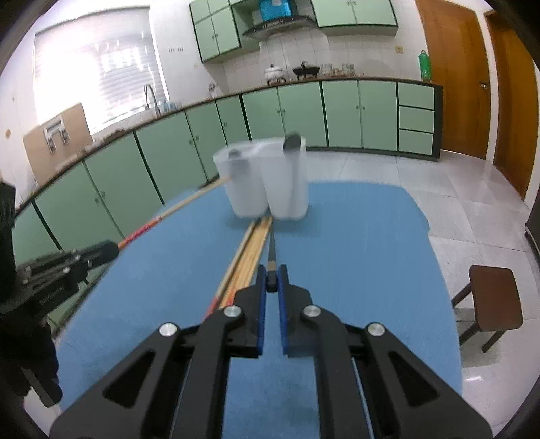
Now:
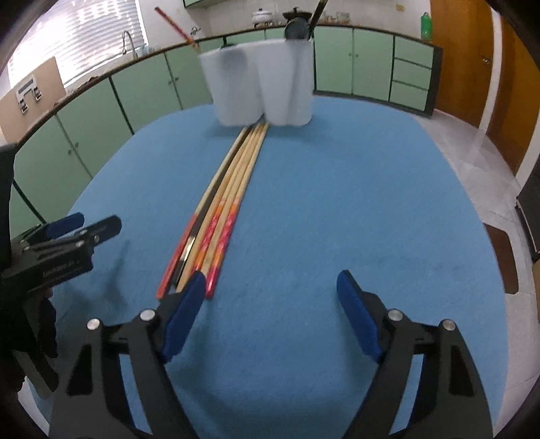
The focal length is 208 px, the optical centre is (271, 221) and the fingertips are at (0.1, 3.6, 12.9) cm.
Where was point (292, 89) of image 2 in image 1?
[290, 189]
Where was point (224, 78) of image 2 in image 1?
[234, 179]
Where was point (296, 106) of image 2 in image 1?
[295, 202]
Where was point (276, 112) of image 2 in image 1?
[278, 207]
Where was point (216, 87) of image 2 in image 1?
[228, 184]
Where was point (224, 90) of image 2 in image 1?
[235, 188]
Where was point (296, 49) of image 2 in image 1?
[292, 159]
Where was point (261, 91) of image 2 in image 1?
[265, 191]
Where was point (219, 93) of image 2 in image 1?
[231, 189]
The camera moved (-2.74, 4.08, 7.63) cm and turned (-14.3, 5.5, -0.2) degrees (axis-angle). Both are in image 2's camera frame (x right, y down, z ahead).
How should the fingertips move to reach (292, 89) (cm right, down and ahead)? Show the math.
Match in image 1: (290, 189)
Lens distortion: too large to triangulate
Depth ≈ 22.0 cm
Right of the camera ≈ 2.6 cm
Down from the camera ≈ -16.4 cm
Offset = (right, down, depth) − fingertips = (2.6, -16.4, 22.0) − (0.1, 3.6, 12.9) = (2.5, -20.0, 9.1) cm
Would closing now pinch that exact spot? no
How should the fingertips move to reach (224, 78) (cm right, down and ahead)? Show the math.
Match in image 1: (234, 179)
Lens distortion: too large to triangulate
Depth ≈ 22.1 cm
Right of the camera ≈ -6.2 cm
Down from the camera ≈ -18.8 cm
Offset = (right, down, depth) − fingertips = (-6.2, -18.8, 22.1) − (0.1, 3.6, 12.9) = (-6.3, -22.4, 9.2) cm
Would closing now pinch that exact spot? no
